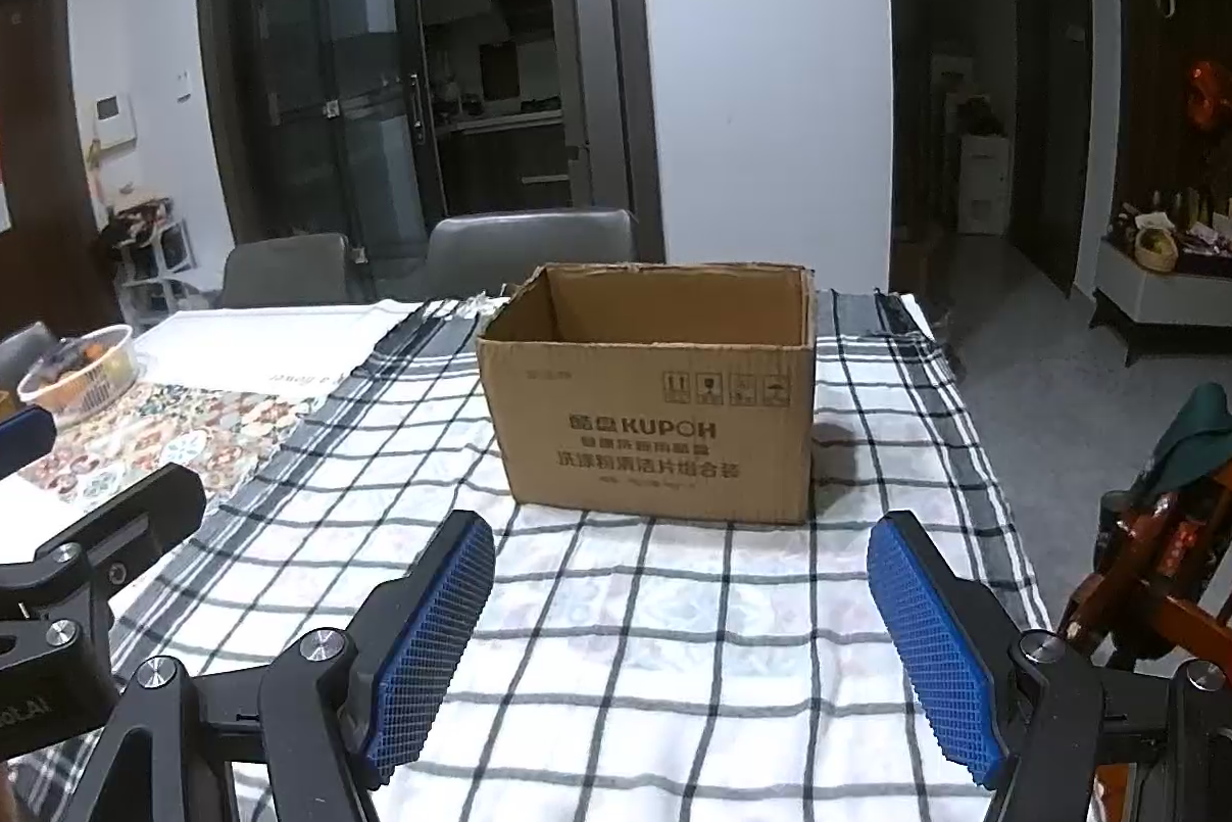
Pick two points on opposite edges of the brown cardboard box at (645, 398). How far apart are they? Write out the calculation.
Real size ≈ 20.6 cm
Opposite edges: (645, 264), (645, 513)
Apparent size = 513 - 264 = 249 px
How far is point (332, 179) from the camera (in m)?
1.813
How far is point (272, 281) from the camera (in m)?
1.014
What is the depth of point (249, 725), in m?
0.064
